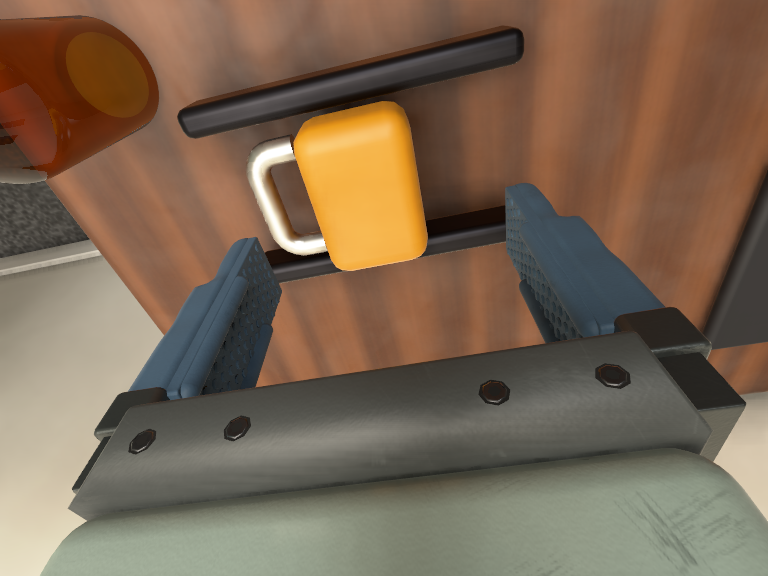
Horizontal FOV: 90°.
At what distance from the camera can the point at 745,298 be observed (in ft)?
0.902

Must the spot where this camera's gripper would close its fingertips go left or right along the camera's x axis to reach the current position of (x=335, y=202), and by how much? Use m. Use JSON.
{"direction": "left", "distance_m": 0.022}

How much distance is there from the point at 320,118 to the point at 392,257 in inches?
2.81

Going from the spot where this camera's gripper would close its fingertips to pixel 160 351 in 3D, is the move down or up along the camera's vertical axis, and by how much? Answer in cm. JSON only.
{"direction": "down", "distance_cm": 3.5}

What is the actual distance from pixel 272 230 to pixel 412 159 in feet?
0.276

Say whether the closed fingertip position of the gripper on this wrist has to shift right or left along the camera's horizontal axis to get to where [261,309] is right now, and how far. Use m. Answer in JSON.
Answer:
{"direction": "left", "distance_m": 0.045}

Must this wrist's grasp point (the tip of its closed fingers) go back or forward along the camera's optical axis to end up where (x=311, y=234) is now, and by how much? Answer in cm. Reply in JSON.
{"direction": "forward", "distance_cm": 5.7}

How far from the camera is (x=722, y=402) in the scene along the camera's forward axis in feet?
0.203

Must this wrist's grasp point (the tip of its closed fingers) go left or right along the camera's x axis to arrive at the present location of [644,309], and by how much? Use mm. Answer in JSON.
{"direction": "right", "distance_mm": 54}

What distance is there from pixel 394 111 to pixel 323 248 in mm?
82

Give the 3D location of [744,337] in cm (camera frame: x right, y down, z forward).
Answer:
(28.1, 3.9, 29.9)

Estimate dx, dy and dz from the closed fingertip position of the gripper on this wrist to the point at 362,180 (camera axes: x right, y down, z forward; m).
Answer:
(-0.009, -0.029, 0.014)

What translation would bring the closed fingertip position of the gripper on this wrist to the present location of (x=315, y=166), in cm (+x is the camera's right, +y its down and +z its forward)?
(-2.9, -3.4, 1.0)

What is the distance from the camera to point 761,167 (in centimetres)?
22.9

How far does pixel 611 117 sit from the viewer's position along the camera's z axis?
21.1cm

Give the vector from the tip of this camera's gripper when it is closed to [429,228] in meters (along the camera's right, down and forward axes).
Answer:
(0.027, -0.017, 0.072)

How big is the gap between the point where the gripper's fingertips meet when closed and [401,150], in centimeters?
4.1

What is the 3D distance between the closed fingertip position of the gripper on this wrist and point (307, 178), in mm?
48

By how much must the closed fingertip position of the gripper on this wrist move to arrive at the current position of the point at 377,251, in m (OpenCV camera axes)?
(-0.003, 0.000, 0.036)

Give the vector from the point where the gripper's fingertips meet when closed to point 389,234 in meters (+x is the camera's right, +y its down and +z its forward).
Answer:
(0.003, -0.008, 0.030)
